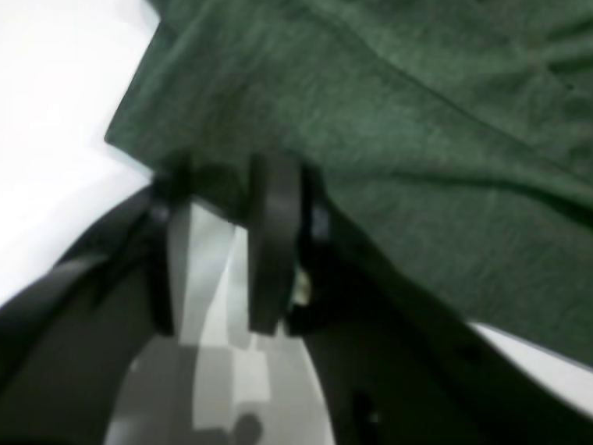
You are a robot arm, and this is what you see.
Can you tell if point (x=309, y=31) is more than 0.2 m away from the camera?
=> nope
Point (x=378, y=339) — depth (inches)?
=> about 2.9 in
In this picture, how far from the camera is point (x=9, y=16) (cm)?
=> about 10.5 cm
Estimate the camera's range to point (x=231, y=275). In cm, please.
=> about 12.9 cm
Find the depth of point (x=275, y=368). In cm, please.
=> about 13.6 cm
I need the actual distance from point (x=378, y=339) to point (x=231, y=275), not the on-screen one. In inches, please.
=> about 2.6 in
